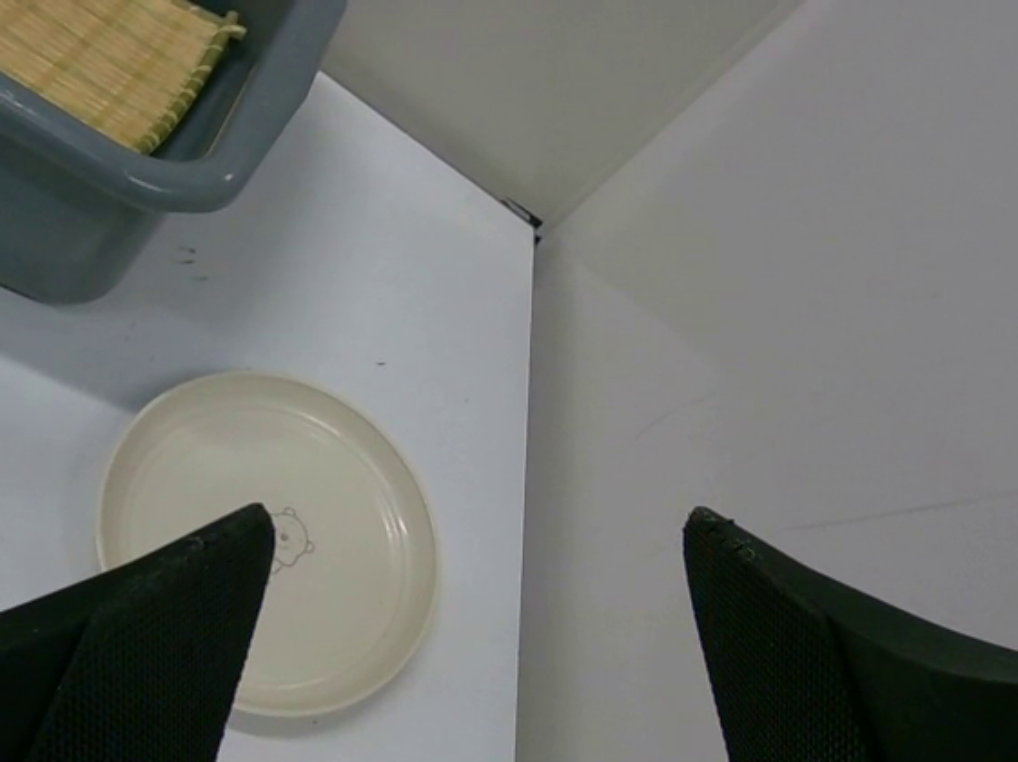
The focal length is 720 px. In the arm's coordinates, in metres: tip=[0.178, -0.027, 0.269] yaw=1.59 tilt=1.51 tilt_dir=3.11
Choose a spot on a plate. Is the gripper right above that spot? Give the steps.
Plate: pixel (231, 439)
Spot straight below the gripper: (127, 735)
Offset right in the picture ≈ 0.010 m
Offset up in the picture ≈ 0.165 m
Picture right, in the arm's axes = (cos(yaw), sin(yaw)) = (cos(1.59), sin(1.59)) = (-0.019, 1.000)
Picture up, in the arm's axes = (-sin(yaw), cos(yaw)) = (-1.000, -0.019)
Move = offset right * picture right + offset up * picture up = 0.010 * (-0.019, 1.000) + 0.165 * (-1.000, -0.019) = (-0.165, 0.007) m
Goal = tip + move = (0.178, -0.027) + (-0.165, 0.007) = (0.013, -0.020) m
Length of the move = sqrt((-0.165)^2 + 0.007^2) = 0.165 m
Lined up (within 0.02 m)? 0.165 >= 0.02, so no
